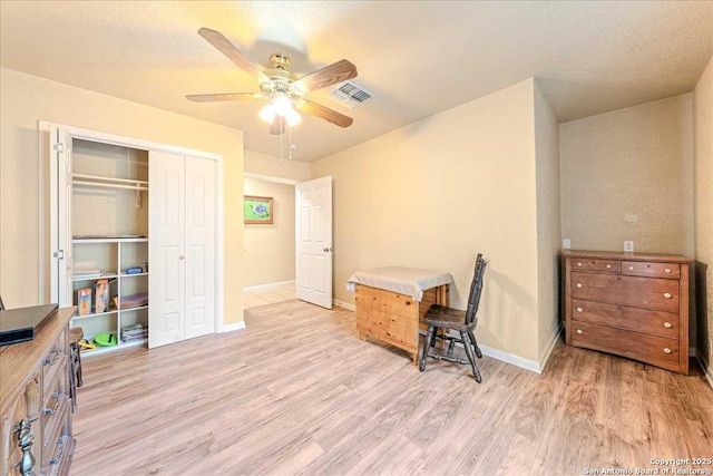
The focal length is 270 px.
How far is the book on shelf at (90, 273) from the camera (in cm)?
269.5
